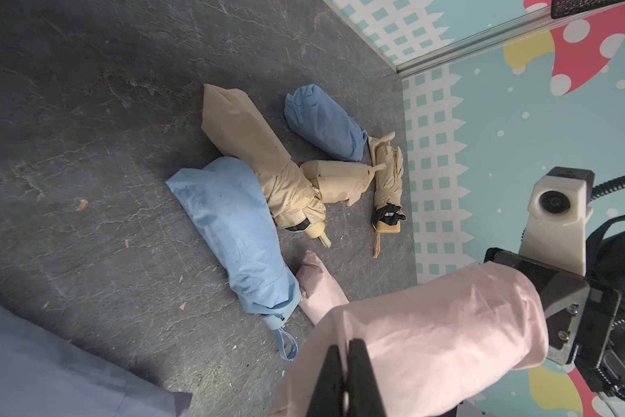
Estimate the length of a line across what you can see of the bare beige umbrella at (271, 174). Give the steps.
Actual span ≈ 19.7 cm
Edge pixels: (204, 84), (317, 237)
Apparent span = √((317 - 204)² + (237 - 84)²) = 190 px
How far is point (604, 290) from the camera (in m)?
0.207
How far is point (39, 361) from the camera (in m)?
0.143
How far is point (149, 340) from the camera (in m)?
0.224
